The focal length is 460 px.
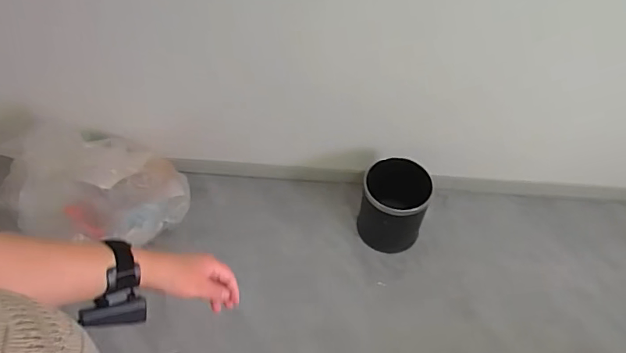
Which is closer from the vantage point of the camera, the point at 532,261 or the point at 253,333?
the point at 253,333

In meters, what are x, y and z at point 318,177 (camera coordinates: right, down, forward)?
(0.023, 0.005, 1.788)

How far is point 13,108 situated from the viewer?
153.1 cm

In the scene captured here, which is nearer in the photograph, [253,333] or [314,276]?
[253,333]

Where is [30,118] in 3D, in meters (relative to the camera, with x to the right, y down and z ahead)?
(-0.972, -0.200, 1.585)

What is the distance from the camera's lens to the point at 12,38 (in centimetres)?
131.4

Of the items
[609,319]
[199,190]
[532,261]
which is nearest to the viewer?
[609,319]

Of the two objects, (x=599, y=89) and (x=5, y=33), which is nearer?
(x=5, y=33)

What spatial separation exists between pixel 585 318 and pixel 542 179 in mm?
533

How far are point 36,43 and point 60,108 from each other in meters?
0.288

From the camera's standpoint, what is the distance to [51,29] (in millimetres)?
1306

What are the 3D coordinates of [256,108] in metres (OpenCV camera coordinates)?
(-0.195, -0.232, 1.587)

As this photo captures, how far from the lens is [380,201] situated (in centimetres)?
148.4

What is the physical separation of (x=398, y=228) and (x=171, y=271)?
3.744ft

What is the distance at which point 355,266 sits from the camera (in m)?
1.616

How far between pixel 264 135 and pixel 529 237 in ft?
3.412

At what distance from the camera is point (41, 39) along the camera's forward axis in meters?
1.324

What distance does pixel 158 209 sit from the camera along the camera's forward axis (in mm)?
1554

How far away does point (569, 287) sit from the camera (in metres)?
1.535

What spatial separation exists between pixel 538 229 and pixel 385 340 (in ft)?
2.395

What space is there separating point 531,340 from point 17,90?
1.790 metres

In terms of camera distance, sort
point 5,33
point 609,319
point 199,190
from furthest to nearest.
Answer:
point 199,190
point 609,319
point 5,33

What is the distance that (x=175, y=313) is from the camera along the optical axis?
142.3cm
